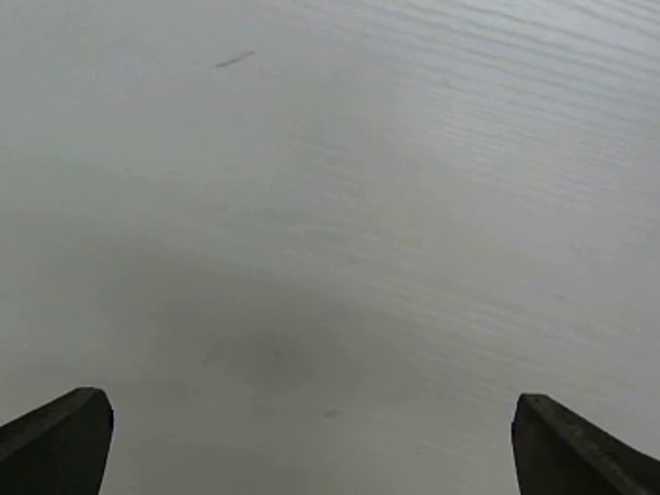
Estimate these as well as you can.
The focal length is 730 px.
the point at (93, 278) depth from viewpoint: 28 cm
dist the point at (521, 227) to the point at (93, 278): 16 cm
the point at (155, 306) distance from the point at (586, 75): 18 cm
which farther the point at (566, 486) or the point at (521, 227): the point at (521, 227)
